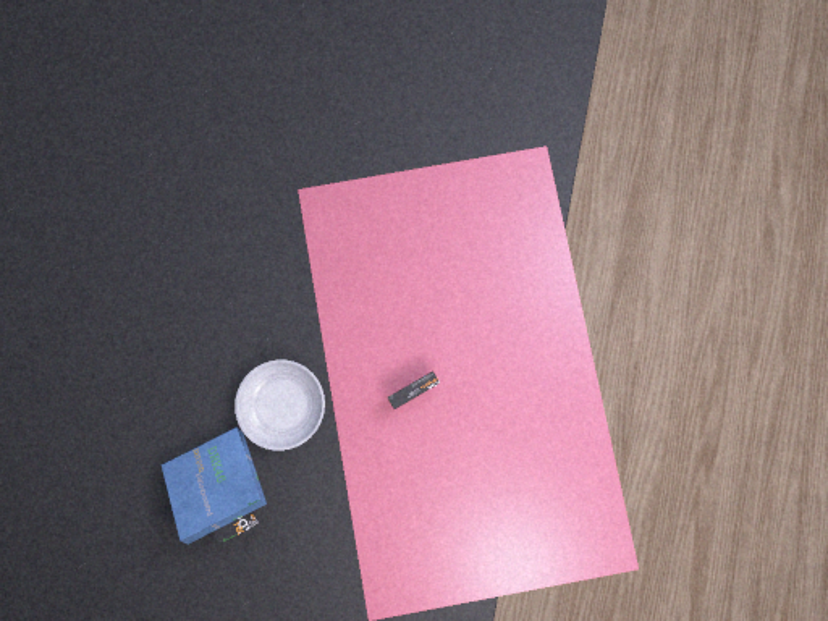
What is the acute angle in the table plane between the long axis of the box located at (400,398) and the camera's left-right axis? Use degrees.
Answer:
30
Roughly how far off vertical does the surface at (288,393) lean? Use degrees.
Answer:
90
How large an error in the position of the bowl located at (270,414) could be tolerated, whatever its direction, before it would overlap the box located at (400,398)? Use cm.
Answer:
7.6
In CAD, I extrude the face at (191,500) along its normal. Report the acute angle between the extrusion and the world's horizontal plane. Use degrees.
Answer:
66
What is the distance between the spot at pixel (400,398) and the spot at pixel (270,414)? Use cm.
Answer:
16.5
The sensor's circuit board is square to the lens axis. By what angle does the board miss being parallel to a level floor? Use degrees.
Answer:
8
